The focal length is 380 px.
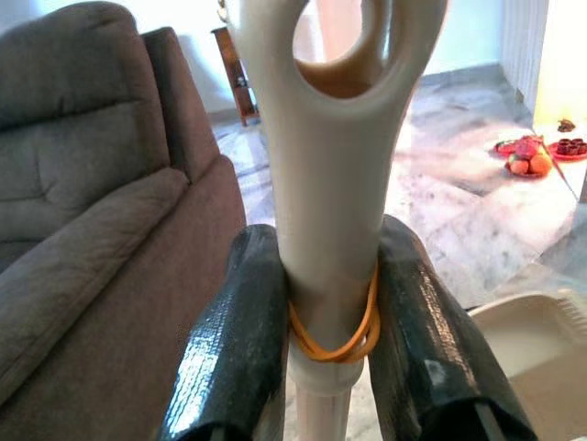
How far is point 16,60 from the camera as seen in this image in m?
0.856

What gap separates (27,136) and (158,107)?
34.3 centimetres

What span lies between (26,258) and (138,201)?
0.249 m

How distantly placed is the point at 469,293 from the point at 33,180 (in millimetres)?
1230

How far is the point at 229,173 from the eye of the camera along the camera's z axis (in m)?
1.160

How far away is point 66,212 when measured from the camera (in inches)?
37.56

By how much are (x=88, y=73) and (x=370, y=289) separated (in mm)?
974

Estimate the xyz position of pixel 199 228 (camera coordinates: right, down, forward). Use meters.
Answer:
(-0.256, 0.025, 0.992)

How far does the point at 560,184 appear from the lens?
1.408 metres

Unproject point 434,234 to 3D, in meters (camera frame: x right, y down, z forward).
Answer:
(0.495, 0.057, 1.341)

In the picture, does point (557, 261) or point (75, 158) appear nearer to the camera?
point (75, 158)

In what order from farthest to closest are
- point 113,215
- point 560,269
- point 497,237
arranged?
1. point 497,237
2. point 560,269
3. point 113,215

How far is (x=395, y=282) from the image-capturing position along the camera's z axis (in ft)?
0.233

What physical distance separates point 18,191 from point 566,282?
1.513 metres

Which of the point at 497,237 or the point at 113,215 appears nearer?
the point at 113,215

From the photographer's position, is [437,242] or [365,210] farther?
[437,242]

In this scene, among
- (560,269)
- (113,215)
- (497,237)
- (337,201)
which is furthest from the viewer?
(497,237)

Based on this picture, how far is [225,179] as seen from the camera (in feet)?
3.719

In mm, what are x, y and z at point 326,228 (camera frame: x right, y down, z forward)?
(5, 2, 66)

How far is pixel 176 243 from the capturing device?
90.5 cm

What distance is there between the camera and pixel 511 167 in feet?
5.006

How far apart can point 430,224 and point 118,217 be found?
41.61 inches

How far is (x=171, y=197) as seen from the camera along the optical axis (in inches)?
35.69
